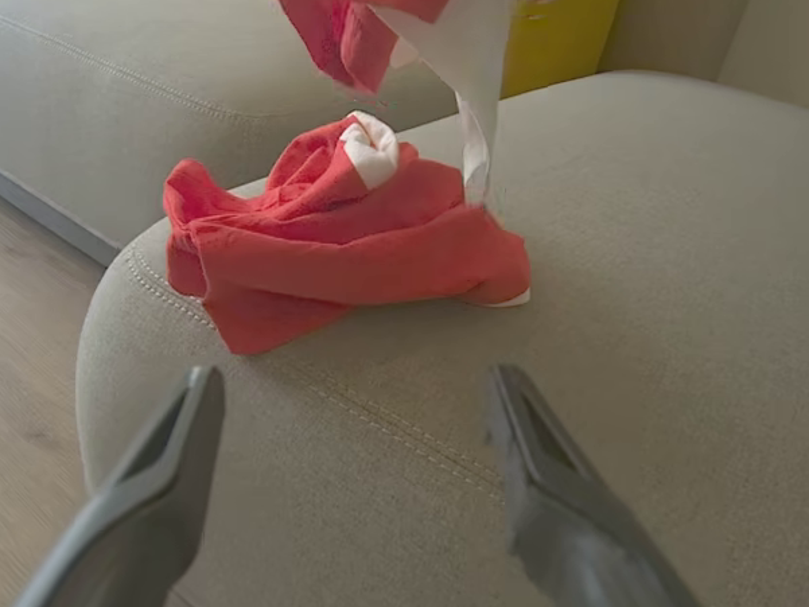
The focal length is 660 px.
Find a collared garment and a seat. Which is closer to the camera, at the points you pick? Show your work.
Collared garment: at (334, 241), depth ≈ 33.7 cm
Seat: at (726, 287), depth ≈ 41.9 cm
Compare the depths: 33.7 < 41.9
Closer to the camera: collared garment
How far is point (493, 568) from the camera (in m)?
0.30
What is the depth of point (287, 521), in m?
0.36
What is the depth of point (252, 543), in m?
0.39
